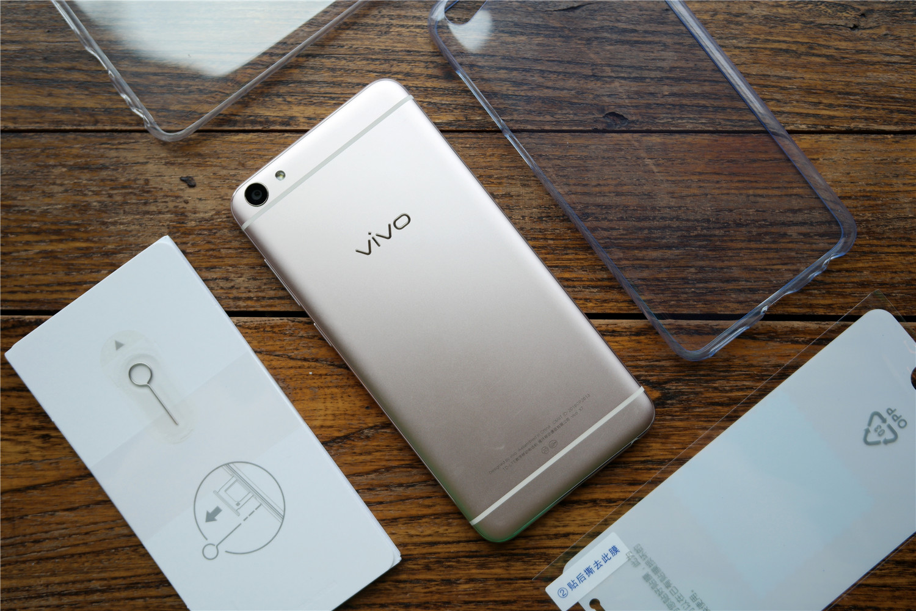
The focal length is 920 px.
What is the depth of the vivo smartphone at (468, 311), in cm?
30.2
